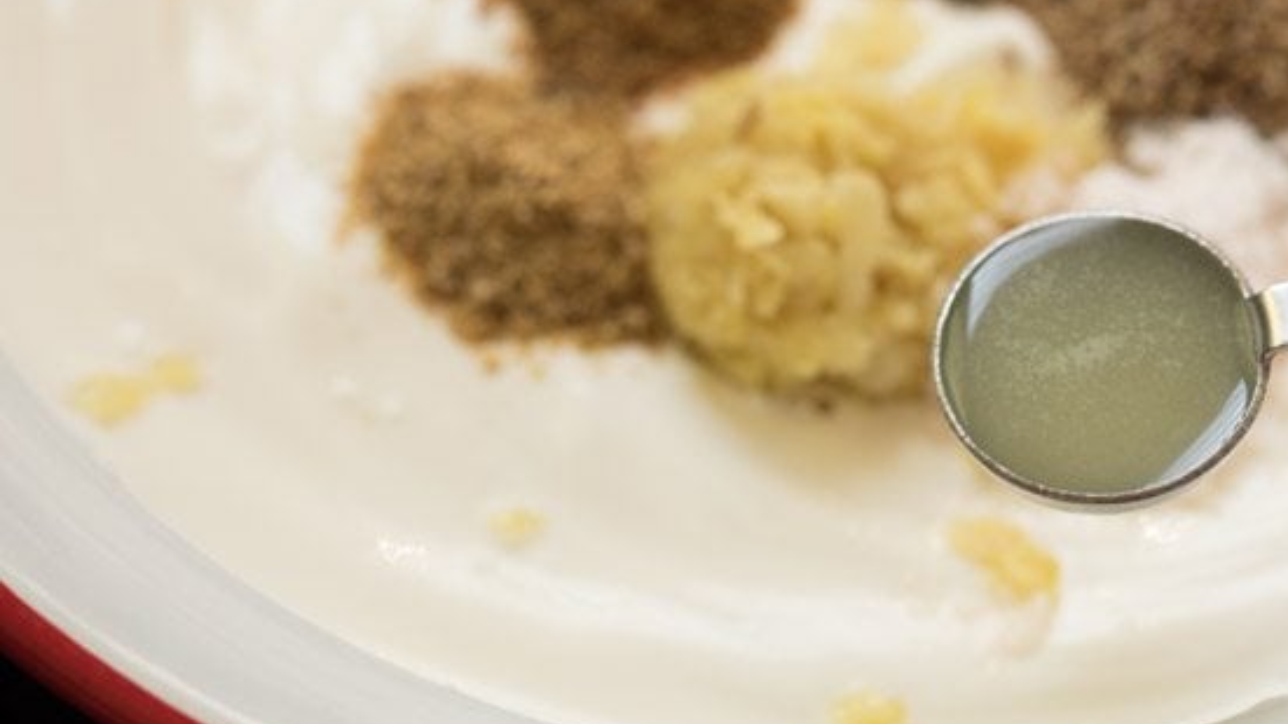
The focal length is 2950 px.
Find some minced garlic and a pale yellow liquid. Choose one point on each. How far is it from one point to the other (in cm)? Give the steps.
Minced garlic: pixel (844, 207), depth ≈ 27.4 cm
Pale yellow liquid: pixel (1101, 354), depth ≈ 25.9 cm
Gap in the image plane ≈ 2.6 cm
Depth gap = 27.4 − 25.9 = 1.5 cm
Total distance = √(gap in the image plane² + depth gap²) = √(2.6² + 1.5²) = 3.0 cm
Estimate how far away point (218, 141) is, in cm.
29.2
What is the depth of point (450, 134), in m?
0.286
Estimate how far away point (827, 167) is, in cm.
27.8
